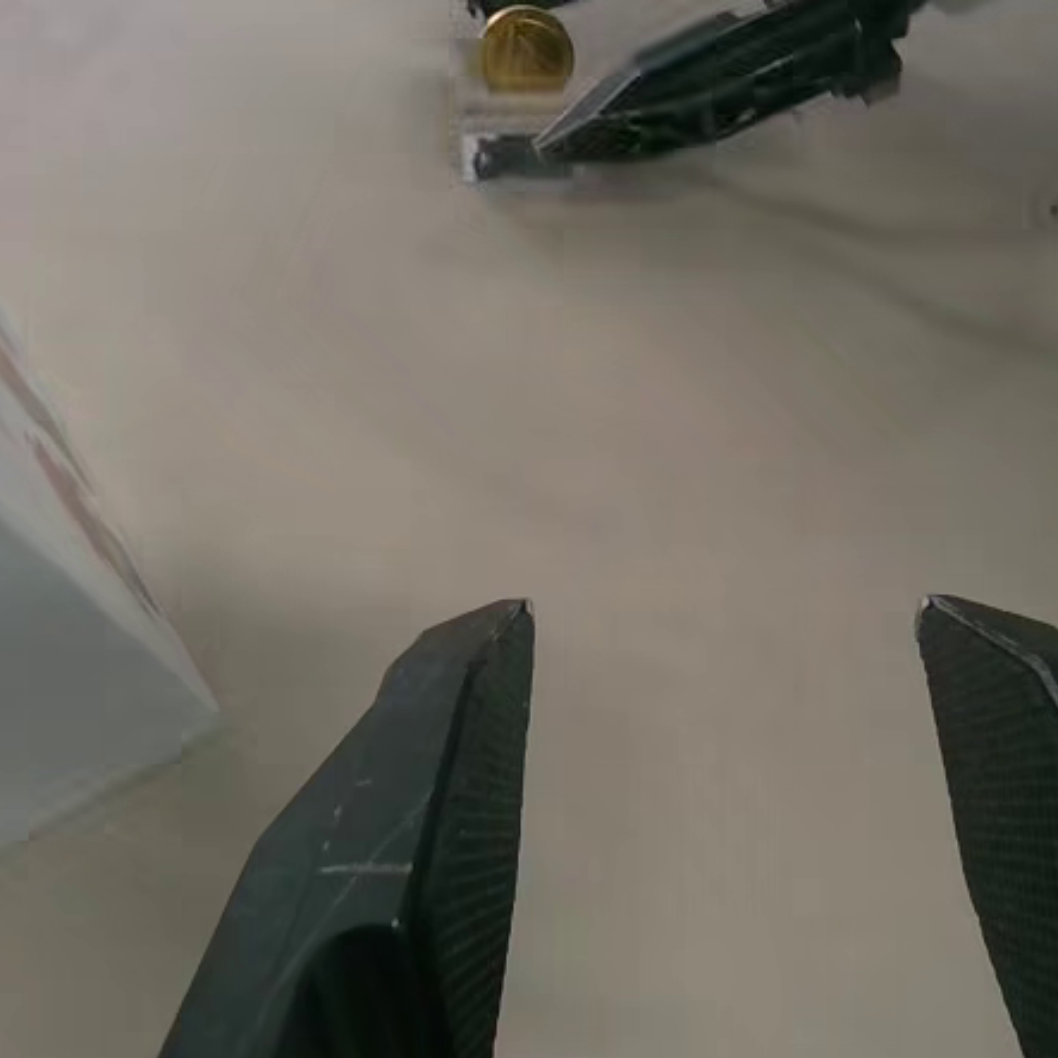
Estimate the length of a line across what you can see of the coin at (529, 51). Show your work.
Actual span ~ 2.2 cm
Edges: (478, 51), (574, 51)
Apparent span = 574 - 478 = 96 px
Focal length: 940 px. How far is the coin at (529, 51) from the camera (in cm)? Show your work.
Distance from the camera = focal length * actual span / apparent span = 940 * 2.2 / 96 = 21.5 cm
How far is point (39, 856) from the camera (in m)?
0.15
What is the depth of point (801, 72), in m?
0.21
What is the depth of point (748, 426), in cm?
21.1
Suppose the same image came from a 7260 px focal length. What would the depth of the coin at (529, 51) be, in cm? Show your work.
Distance from the camera = focal length * actual span / apparent span = 7260 * 2.2 / 96 = 166.4 cm
